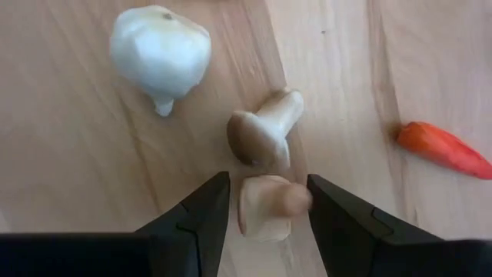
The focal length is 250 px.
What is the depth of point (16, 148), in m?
0.107
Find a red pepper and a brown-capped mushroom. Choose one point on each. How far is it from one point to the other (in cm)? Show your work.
Red pepper: pixel (444, 148), depth: about 10.4 cm
Brown-capped mushroom: pixel (261, 131), depth: about 9.5 cm
Difference across the image: about 7.8 cm
Depth difference = 10.4 - 9.5 = 0.9 cm
Straight-line distance = sqrt(difference across the image^2 + depth difference^2) = sqrt(7.8^2 + 0.9^2) = 7.9 cm
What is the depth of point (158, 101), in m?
0.095
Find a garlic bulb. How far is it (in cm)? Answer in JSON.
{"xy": [160, 47], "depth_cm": 7.8}
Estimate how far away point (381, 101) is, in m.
0.111
